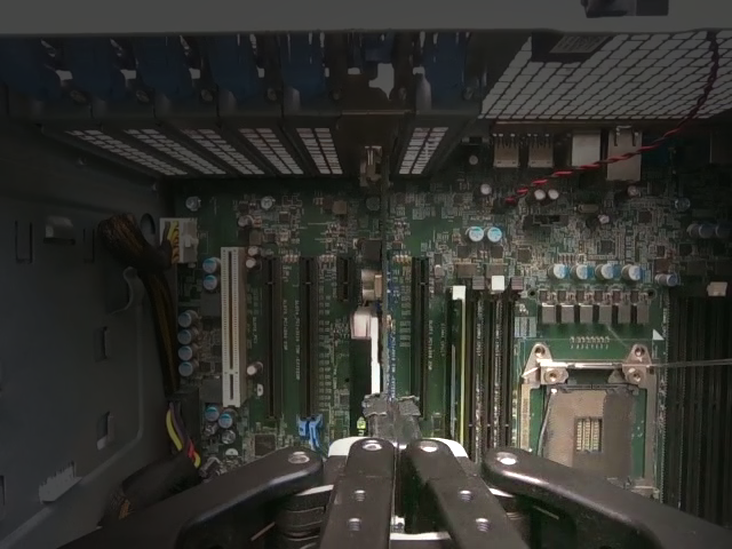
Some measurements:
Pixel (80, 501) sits 7 inches from the camera.
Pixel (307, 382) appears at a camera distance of 10 inches.
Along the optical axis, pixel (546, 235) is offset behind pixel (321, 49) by 5 inches.
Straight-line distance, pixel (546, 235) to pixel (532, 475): 7 inches.
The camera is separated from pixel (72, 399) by 7 inches.
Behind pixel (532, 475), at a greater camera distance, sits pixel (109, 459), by 4 inches.
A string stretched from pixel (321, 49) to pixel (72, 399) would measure 6 inches.
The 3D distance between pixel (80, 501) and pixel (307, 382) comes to 4 inches.
